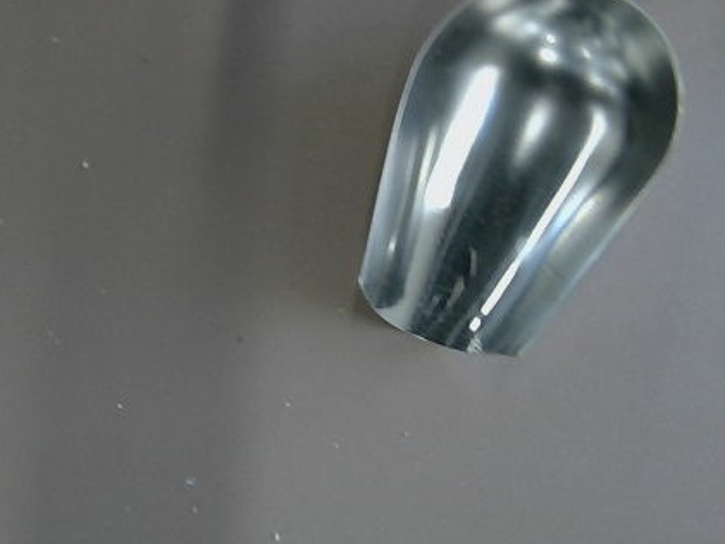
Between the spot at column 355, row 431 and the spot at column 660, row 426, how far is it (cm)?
Around 12.4 cm, point to point.
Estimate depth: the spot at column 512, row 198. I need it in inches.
About 12.1 in.
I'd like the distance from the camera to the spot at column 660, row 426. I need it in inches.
The depth is 13.3 in.
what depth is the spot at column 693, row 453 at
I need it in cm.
Estimated at 33.8 cm.
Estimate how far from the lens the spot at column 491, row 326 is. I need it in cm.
Maybe 31.6 cm.
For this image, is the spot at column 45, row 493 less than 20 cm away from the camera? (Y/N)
N
